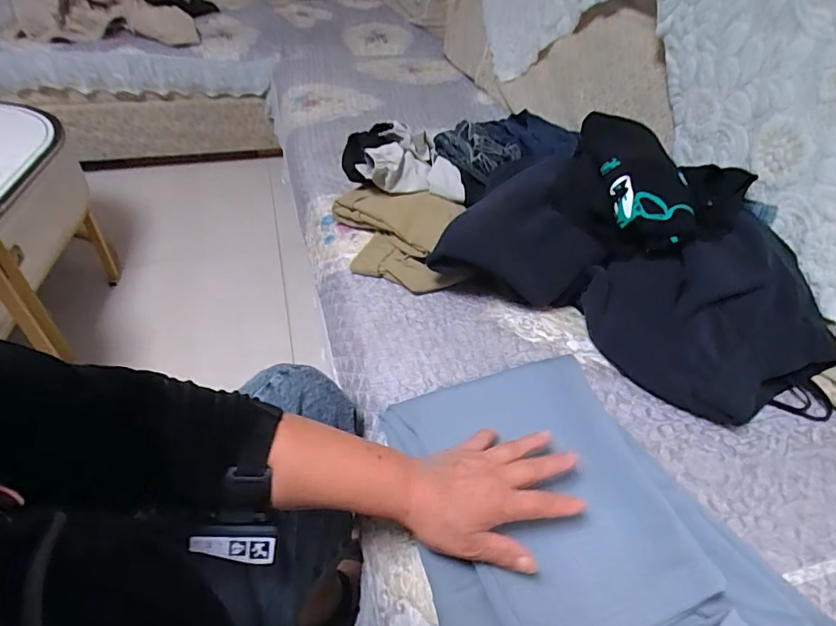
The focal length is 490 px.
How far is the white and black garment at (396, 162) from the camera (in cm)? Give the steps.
Edge pixels: (341, 159), (461, 176)
Real size ≈ 19.8 cm
Apparent size = √((461 − 341)² + (176 − 159)²) = 121 px
Distance from the camera = focal length × real size / apparent size = 490 × 19.8 / 121 = 80.2 cm
